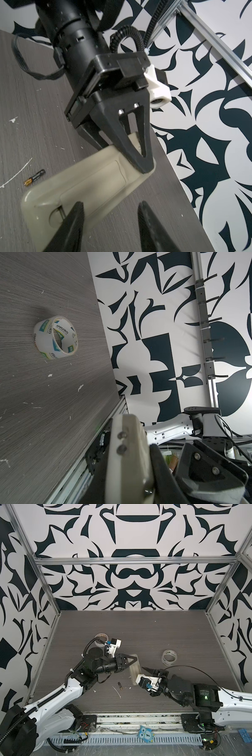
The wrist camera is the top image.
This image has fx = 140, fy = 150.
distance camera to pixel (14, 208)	9.3 inches.
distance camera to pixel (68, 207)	3.9 inches.
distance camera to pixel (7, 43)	16.1 inches.
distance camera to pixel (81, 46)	5.3 inches.
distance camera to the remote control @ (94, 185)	4.5 inches.
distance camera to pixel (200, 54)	25.7 inches.
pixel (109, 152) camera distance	5.2 inches.
